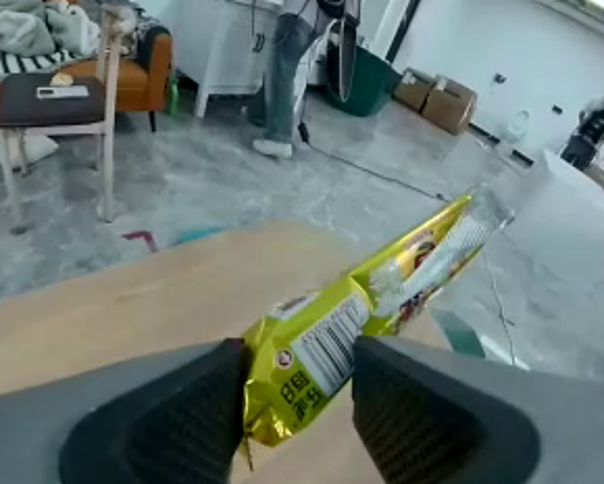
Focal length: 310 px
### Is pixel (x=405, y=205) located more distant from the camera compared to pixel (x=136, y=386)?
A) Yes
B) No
A)

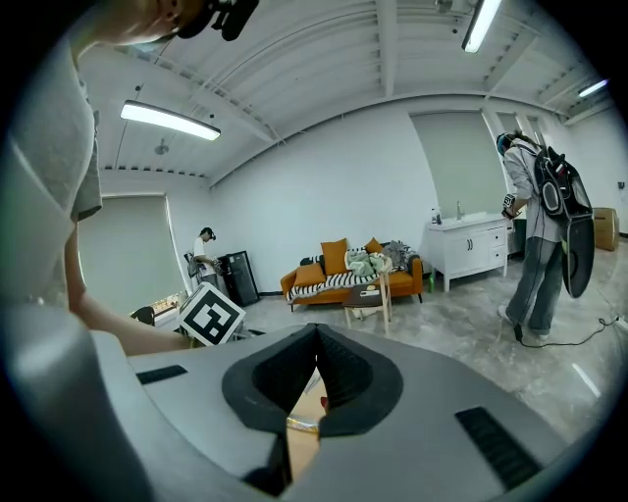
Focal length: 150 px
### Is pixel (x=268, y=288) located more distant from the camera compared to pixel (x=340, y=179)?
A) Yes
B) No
A)

